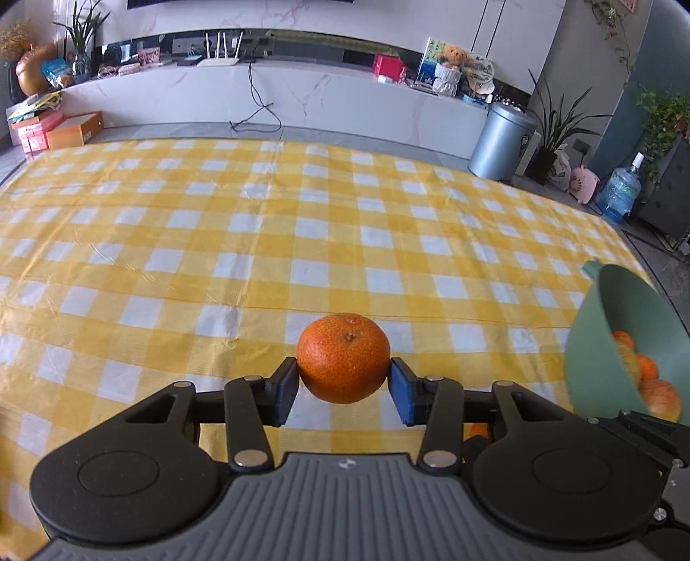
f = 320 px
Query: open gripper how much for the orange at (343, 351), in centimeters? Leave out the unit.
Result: 4.1
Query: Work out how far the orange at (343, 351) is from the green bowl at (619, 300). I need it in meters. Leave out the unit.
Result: 0.318
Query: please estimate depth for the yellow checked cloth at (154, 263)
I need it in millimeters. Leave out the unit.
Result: 235
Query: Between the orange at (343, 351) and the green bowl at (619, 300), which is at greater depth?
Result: green bowl
